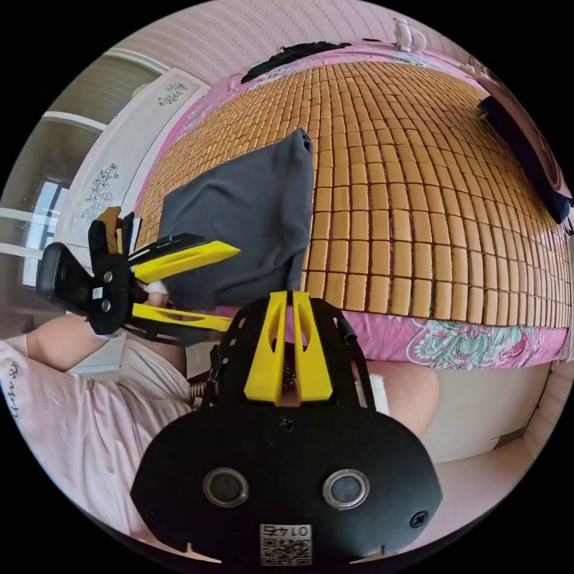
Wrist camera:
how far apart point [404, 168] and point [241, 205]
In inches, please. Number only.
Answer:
10.6
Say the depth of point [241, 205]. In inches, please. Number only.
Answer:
10.7
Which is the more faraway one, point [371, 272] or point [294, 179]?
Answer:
point [294, 179]
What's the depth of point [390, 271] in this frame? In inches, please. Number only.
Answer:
6.6
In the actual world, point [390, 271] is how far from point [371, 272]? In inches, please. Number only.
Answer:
0.9
